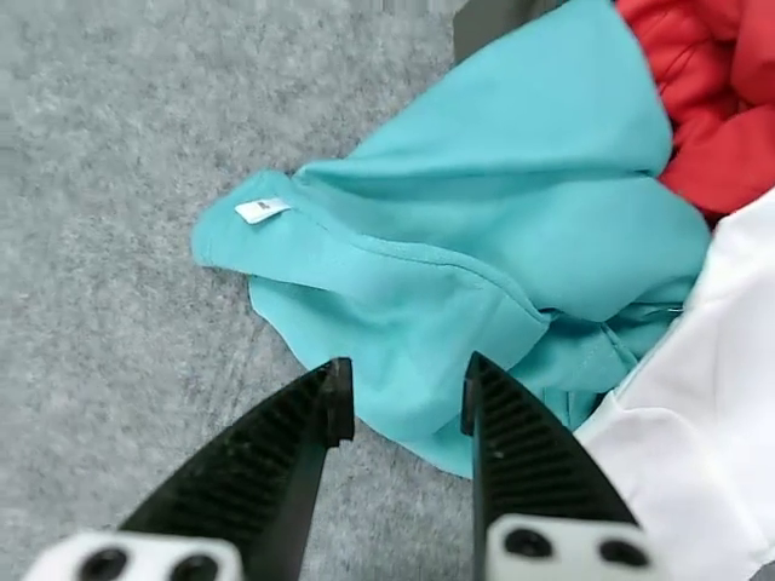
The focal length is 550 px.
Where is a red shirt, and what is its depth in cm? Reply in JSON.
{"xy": [715, 109], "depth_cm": 19.9}
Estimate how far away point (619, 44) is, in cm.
18.0
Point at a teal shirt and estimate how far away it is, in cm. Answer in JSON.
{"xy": [484, 231], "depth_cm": 19.4}
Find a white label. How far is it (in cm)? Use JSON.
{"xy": [260, 212], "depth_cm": 18.9}
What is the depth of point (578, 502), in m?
0.09
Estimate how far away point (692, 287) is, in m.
0.19
